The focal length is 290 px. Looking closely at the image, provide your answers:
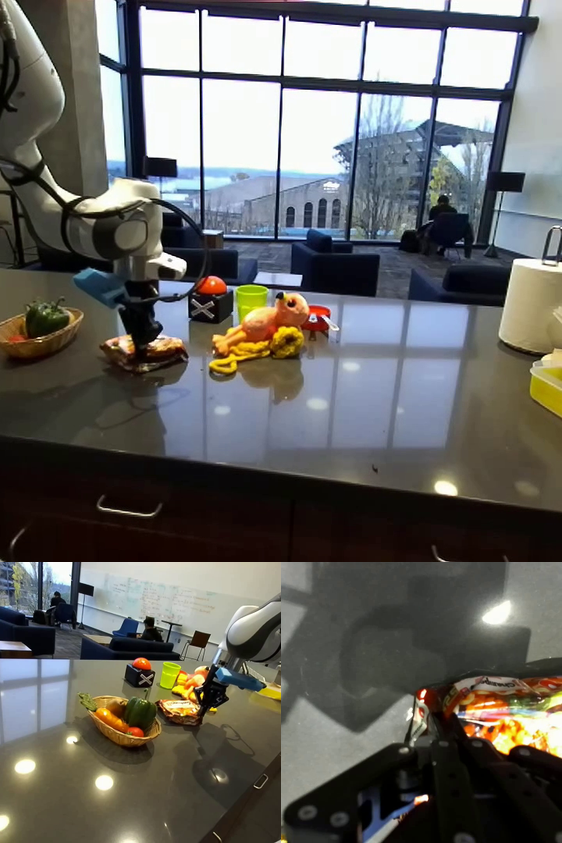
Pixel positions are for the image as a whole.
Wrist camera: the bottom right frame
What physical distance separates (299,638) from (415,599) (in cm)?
7.5

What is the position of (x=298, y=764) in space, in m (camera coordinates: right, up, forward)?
(-0.090, -0.045, 0.203)

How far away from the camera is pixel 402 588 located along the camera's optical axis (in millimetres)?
172

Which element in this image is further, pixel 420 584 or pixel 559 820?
pixel 420 584

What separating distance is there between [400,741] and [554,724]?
4.04 inches

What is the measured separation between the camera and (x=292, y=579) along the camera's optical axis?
159 mm

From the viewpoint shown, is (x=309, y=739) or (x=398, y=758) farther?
(x=309, y=739)

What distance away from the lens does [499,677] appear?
19.2 centimetres

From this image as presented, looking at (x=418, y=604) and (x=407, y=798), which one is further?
(x=418, y=604)

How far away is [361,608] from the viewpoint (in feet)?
0.562

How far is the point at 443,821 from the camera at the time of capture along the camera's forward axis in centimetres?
7.5

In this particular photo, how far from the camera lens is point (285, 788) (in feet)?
0.683

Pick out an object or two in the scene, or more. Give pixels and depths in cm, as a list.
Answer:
- packet (518, 726): 18.7 cm

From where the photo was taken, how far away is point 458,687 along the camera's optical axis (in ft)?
0.610

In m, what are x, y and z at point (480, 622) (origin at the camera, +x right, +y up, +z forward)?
(0.037, 0.051, 0.188)

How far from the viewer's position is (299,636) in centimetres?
17.1

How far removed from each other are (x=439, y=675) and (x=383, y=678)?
38 mm

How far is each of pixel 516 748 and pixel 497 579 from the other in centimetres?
10.8
